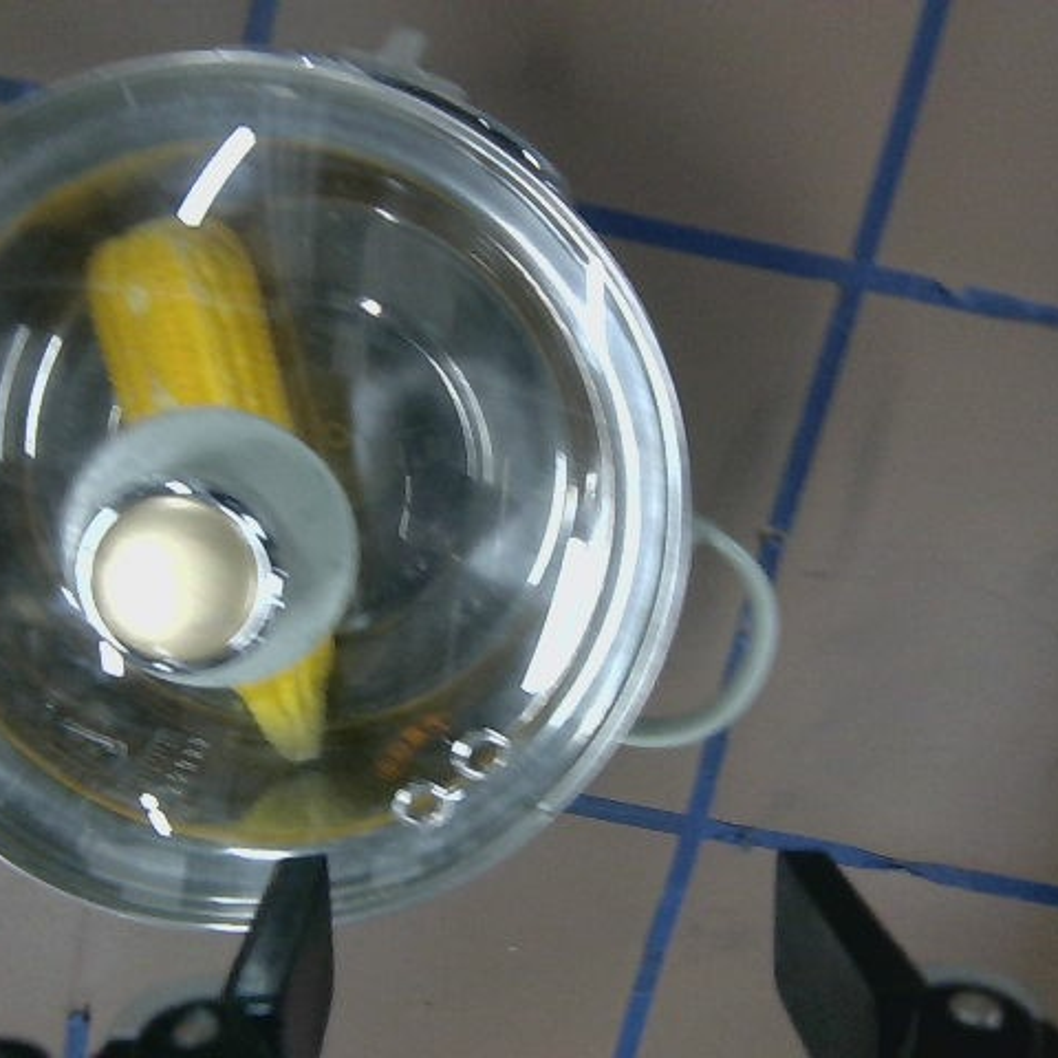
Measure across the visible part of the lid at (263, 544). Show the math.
Actual size ≈ 23.9 cm
Edge pixels: (38, 92), (436, 889)
Apparent size = √((436 − 38)² + (889 − 92)²) = 891 px
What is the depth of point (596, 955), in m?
0.458
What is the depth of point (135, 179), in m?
0.288
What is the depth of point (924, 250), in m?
0.394
